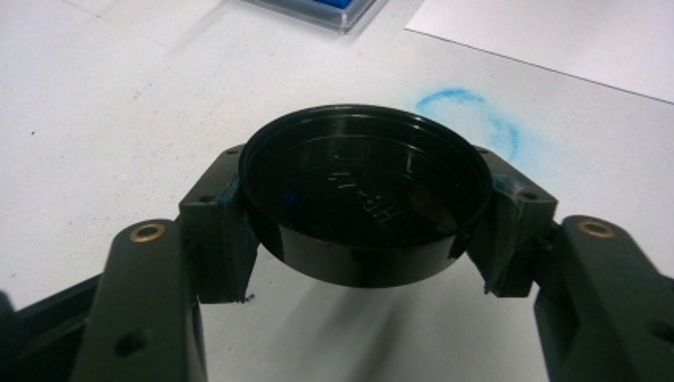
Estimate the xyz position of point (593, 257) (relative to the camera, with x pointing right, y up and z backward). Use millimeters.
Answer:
(47, -12, -63)

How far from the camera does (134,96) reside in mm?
186

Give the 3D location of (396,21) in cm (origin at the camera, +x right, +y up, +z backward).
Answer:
(3.3, 9.4, -19.1)

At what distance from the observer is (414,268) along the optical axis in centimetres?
7.1

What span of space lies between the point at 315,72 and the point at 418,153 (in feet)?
0.32

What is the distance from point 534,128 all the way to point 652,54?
0.238 ft

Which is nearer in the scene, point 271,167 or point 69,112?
point 271,167

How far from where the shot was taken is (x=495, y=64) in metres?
0.17

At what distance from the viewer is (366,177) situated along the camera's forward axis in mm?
103

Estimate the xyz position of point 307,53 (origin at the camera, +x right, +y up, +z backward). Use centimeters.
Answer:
(-1.6, 7.5, -18.7)

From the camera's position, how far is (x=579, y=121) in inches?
5.84

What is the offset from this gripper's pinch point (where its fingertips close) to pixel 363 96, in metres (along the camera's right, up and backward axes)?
(0.008, 0.042, -0.061)

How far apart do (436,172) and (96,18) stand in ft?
0.82

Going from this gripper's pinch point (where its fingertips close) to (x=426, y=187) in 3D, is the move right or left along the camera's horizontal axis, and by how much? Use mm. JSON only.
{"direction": "right", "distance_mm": 21}

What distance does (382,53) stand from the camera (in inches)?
7.12

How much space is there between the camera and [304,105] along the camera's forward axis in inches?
6.68

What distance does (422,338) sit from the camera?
0.379 ft

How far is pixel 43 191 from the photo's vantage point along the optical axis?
0.16 m

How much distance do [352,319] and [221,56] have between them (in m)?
0.16

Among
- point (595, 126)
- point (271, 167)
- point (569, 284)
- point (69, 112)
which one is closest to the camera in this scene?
point (569, 284)

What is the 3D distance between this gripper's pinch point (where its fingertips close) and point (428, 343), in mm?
61

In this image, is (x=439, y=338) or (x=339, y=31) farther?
(x=339, y=31)

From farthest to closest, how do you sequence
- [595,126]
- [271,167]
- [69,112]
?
[69,112], [595,126], [271,167]

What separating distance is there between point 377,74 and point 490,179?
0.11m

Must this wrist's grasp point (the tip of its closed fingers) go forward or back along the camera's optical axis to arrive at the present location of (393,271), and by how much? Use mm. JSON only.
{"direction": "back", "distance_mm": 37}

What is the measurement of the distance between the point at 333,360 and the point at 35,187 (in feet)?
0.53
